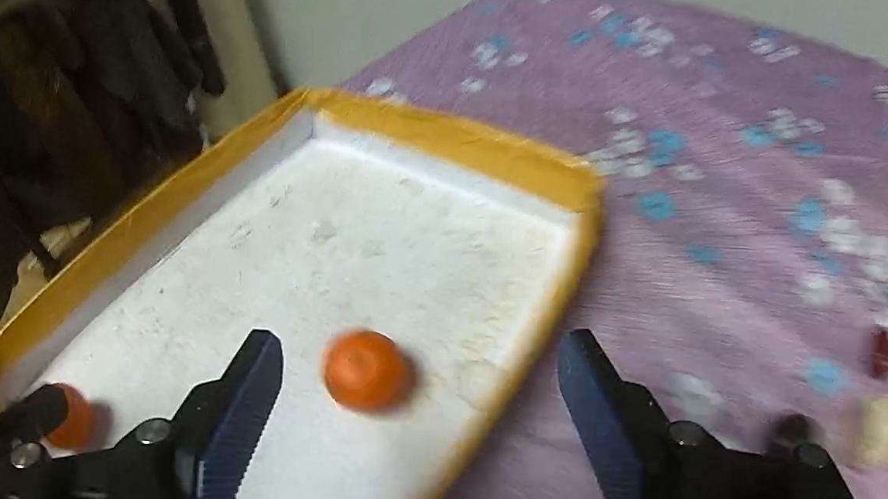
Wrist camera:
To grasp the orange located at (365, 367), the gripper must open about thirty-five millimetres.
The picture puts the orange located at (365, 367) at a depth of one hundred seventy-eight millimetres.
